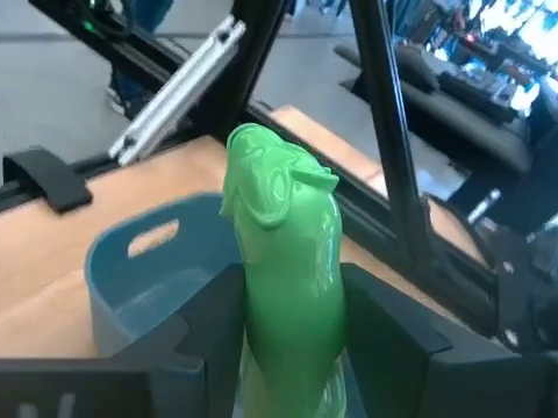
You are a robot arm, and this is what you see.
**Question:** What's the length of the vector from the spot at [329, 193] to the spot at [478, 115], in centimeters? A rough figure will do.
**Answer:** 65 centimeters

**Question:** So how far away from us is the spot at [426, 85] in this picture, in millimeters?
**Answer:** 609 millimeters

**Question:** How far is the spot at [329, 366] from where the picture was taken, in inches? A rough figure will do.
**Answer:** 4 inches

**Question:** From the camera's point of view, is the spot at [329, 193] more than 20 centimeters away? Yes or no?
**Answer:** no

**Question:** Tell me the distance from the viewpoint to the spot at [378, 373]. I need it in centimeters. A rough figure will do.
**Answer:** 8 centimeters

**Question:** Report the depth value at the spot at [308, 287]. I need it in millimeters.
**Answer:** 88 millimeters

